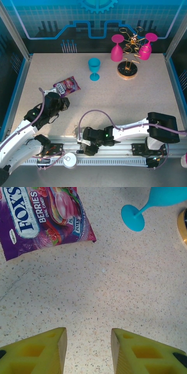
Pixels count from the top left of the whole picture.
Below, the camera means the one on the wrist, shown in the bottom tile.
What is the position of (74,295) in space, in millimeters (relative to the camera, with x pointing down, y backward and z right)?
(26, -263, -33)

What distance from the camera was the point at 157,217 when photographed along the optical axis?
0.441 meters

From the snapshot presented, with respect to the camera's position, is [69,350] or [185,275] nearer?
[69,350]

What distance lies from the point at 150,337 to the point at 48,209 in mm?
315

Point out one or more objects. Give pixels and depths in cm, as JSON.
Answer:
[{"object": "speckled tabletop", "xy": [118, 296], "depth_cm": 30.6}]

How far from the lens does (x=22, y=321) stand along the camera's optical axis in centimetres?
21.6

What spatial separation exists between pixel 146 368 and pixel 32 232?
9.20 inches

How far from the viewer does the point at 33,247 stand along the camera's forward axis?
0.233 metres

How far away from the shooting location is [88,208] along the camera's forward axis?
1.074ft

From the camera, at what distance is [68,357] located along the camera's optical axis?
23.3 cm

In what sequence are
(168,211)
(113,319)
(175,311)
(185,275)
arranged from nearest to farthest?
(113,319) → (175,311) → (185,275) → (168,211)

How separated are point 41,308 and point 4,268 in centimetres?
8.3

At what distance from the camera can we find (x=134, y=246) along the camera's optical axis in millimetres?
364

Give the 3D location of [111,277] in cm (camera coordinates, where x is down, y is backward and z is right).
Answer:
(-0.7, -31.1, 3.7)

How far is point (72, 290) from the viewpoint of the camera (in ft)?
0.864

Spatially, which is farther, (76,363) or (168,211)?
(168,211)

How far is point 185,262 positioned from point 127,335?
0.448 meters

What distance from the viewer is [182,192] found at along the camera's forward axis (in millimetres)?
269
